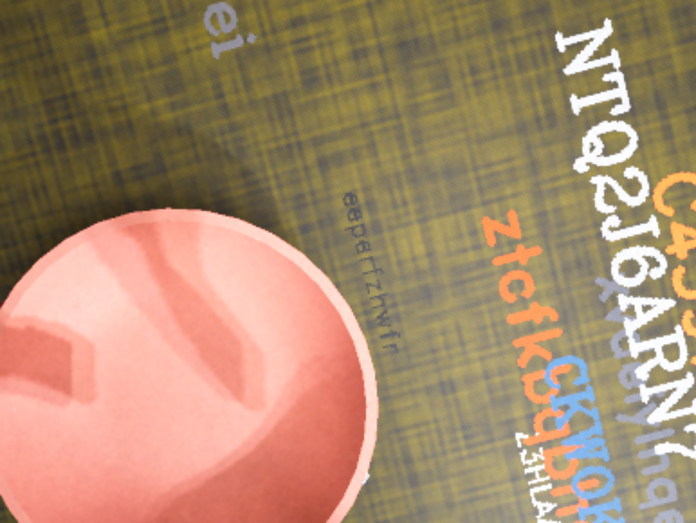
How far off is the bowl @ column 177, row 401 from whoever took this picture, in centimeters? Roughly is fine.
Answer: around 19 cm
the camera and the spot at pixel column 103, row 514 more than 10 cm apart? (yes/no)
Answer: yes
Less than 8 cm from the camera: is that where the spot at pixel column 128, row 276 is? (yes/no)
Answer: no
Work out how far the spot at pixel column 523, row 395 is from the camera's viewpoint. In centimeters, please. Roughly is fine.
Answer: around 20 cm
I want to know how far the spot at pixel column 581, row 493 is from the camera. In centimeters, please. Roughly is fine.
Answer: around 20 cm
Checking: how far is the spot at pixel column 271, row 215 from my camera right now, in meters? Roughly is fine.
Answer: around 0.19 m
